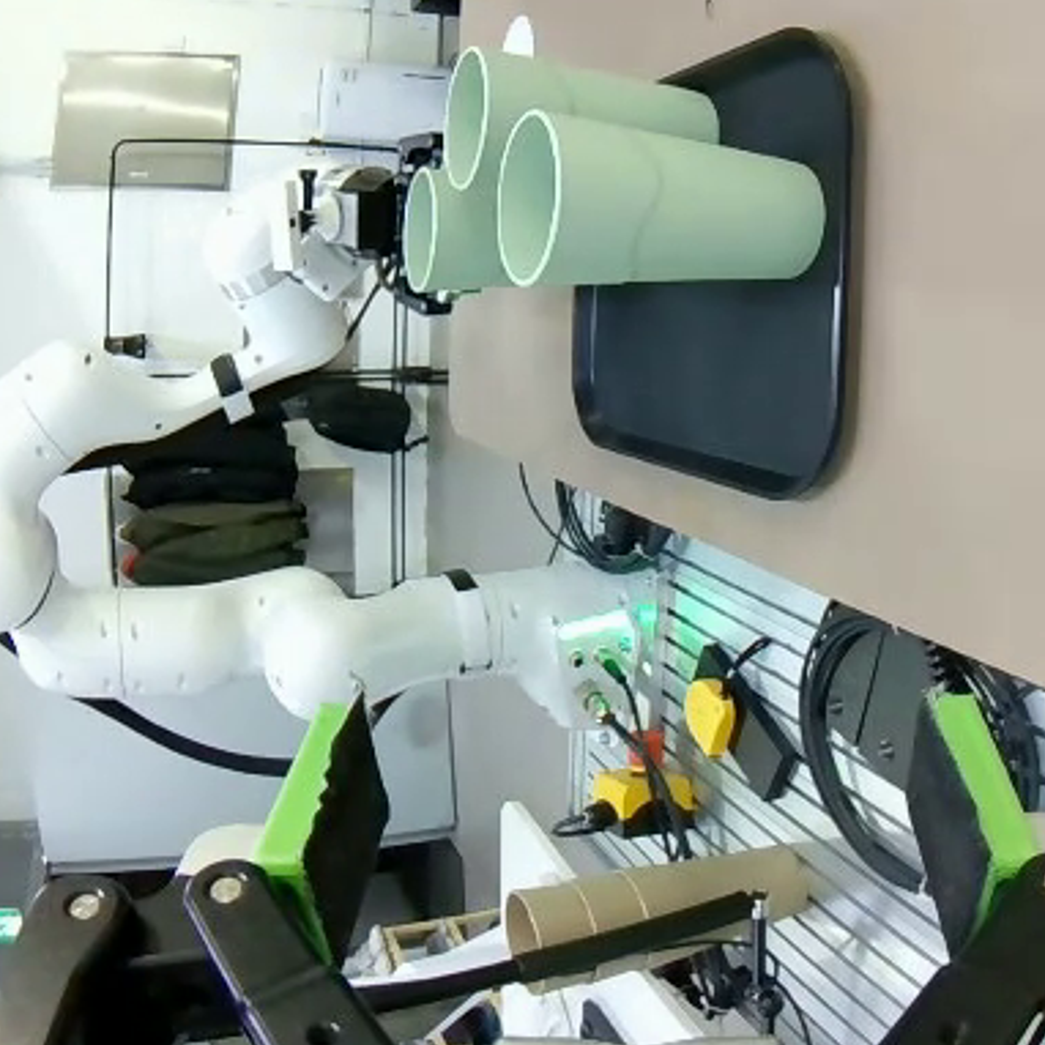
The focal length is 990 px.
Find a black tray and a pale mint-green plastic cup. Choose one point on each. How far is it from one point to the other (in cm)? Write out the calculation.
Black tray: pixel (709, 378), depth: about 63.4 cm
Pale mint-green plastic cup: pixel (605, 206), depth: about 44.9 cm
Gap across the image: about 9.3 cm
Depth gap = 63.4 - 44.9 = 18.5 cm
Distance = sqrt(gap across the image^2 + depth gap^2) = sqrt(9.3^2 + 18.5^2) = 20.7 cm
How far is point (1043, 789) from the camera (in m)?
0.560
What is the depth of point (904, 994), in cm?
66.1
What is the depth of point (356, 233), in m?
0.800
